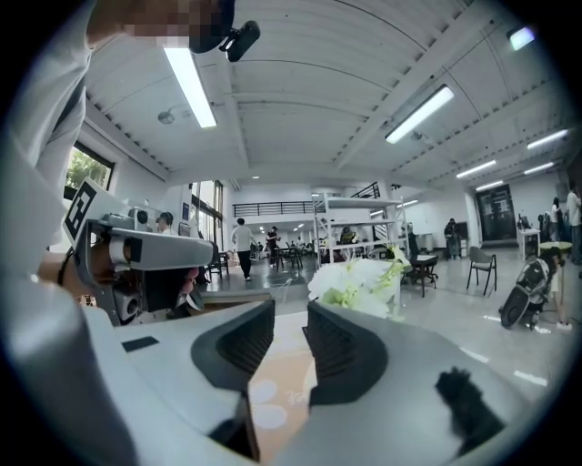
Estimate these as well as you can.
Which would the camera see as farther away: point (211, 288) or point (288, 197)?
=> point (288, 197)
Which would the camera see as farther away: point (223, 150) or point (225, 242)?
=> point (225, 242)
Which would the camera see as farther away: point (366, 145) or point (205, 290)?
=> point (205, 290)
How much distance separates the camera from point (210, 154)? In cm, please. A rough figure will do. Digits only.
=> 221
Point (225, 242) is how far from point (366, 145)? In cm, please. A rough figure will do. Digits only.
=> 590
